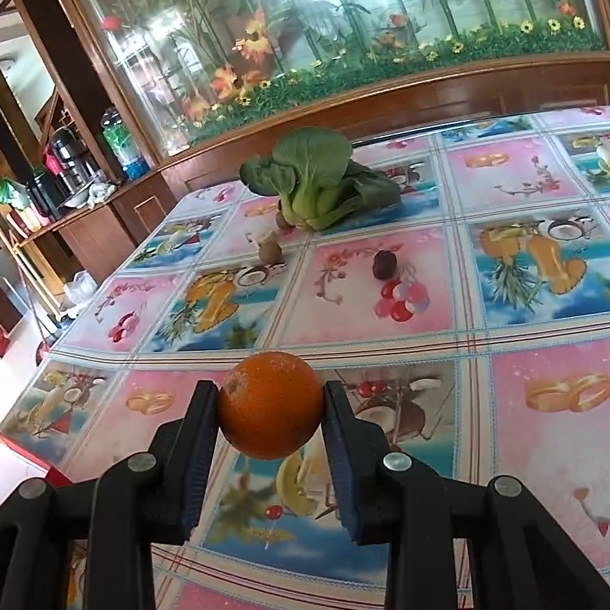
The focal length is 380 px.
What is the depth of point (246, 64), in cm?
106.0
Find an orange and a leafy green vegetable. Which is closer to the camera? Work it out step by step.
Orange: pixel (272, 404), depth ≈ 10.2 cm
Leafy green vegetable: pixel (315, 179), depth ≈ 33.9 cm
Comparison: 10.2 < 33.9
Answer: orange
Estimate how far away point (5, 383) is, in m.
2.152
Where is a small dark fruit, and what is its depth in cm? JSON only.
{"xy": [383, 264], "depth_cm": 26.2}
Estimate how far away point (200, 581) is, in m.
0.143
